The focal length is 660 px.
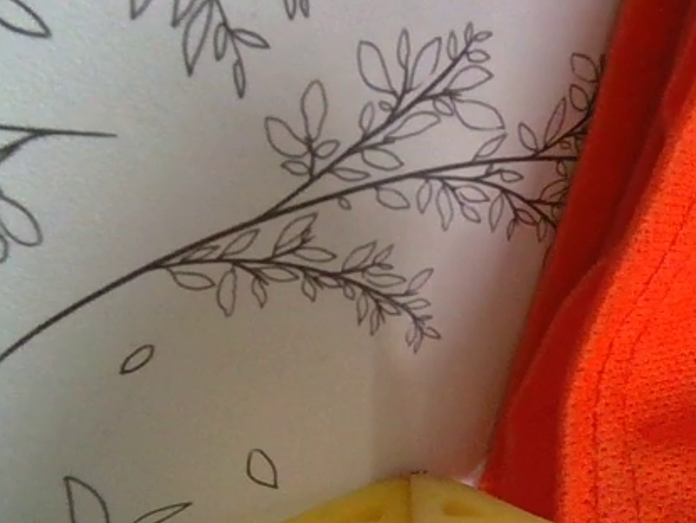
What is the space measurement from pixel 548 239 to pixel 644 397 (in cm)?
2.4

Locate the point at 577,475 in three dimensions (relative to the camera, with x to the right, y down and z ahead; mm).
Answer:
(28, 26, 78)

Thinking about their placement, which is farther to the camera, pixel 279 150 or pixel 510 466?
pixel 510 466

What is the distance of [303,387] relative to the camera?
7.8 cm

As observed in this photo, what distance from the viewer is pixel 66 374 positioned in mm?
67

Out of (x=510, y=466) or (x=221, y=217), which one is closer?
(x=221, y=217)

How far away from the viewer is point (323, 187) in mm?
70

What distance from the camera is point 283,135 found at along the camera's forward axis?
66mm

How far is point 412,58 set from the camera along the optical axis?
0.225ft

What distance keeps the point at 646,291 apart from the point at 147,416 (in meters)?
0.061

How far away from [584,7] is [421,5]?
2.2 cm

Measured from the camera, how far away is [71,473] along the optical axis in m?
0.071

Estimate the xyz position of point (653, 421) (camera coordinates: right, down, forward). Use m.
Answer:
(0.041, 0.021, 0.083)

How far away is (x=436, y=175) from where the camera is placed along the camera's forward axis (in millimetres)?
75

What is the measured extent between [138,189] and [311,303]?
0.074 ft

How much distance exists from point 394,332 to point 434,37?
0.113 ft

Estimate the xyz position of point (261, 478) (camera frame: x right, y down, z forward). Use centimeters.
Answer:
(-1.0, 2.6, 8.0)

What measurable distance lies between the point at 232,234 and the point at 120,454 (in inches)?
1.07

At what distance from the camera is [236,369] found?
74 millimetres

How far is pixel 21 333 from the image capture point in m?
0.064
